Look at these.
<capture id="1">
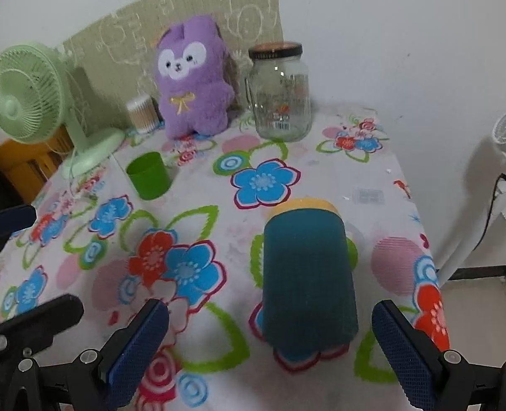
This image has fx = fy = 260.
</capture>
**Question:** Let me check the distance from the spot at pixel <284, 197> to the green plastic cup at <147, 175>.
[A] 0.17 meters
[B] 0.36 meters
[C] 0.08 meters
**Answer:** [A]

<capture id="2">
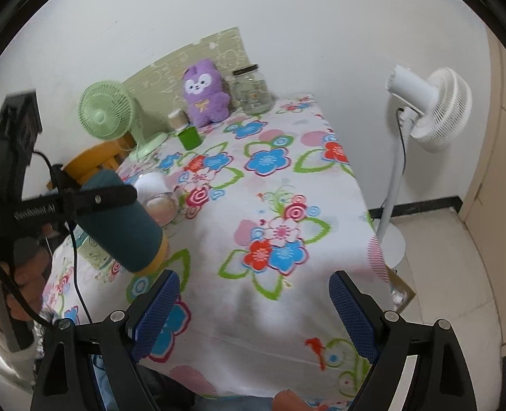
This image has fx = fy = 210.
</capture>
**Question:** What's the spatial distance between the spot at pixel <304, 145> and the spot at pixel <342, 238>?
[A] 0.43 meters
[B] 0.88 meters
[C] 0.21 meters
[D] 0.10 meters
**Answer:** [C]

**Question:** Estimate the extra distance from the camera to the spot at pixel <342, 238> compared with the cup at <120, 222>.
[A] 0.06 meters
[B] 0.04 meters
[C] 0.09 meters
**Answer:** [B]

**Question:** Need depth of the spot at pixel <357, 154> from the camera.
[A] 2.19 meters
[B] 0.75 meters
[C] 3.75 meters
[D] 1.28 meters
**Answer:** [B]

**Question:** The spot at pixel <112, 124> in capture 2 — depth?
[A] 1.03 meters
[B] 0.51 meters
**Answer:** [B]

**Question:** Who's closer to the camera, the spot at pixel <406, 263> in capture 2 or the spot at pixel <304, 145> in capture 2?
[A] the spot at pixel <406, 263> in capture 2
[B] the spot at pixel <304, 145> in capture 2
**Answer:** [B]

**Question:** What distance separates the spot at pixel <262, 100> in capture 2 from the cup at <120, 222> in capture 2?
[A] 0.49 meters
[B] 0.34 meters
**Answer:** [A]

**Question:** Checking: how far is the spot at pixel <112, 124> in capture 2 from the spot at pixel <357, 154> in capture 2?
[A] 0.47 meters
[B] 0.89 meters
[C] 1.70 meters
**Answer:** [B]

